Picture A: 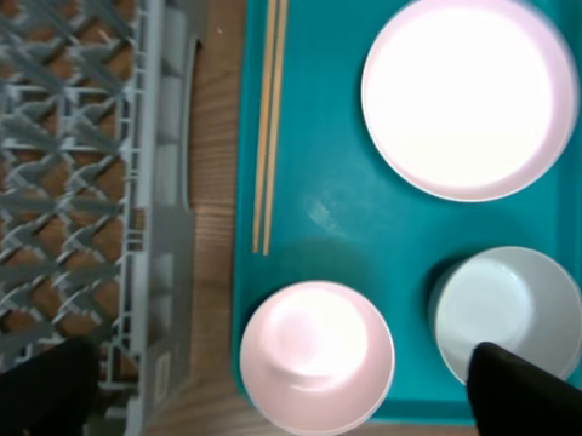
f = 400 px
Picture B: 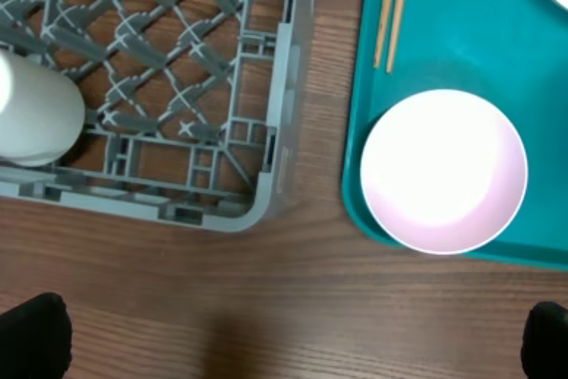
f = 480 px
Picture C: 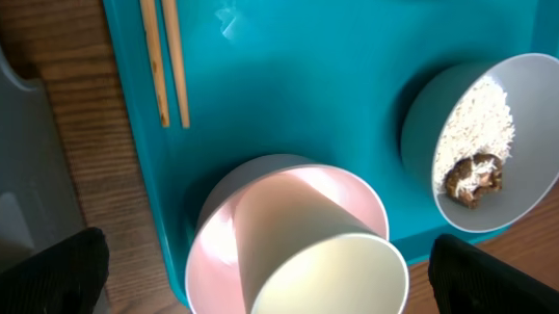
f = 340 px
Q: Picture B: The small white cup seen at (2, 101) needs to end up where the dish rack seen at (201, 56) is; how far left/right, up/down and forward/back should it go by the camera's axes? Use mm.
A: right by 113mm, up by 33mm and forward by 30mm
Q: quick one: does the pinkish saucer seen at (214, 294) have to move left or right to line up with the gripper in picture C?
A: right
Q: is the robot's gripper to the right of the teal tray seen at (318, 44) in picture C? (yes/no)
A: no
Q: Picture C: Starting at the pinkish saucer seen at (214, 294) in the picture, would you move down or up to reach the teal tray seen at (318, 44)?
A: up
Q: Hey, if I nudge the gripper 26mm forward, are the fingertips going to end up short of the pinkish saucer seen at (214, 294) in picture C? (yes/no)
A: yes
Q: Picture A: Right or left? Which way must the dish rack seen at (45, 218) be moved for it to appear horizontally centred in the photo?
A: right
